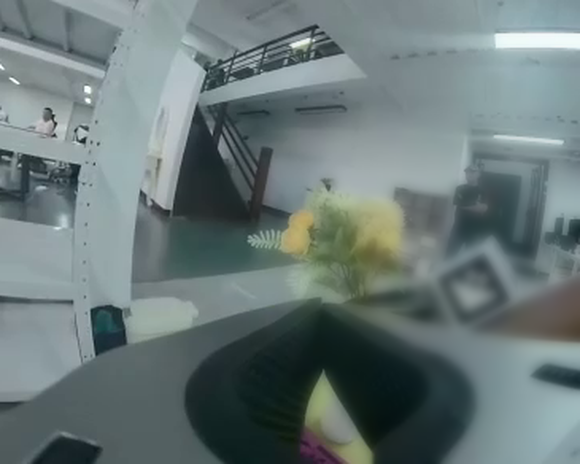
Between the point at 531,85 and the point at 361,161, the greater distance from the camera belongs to the point at 361,161.
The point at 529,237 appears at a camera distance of 4.10 metres.
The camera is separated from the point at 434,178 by 3.27 metres.
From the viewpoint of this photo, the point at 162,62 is 0.97 metres away.
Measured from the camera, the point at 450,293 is 0.20 metres away.
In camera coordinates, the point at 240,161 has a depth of 4.91 metres.
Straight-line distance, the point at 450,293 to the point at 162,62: 1.43 metres.
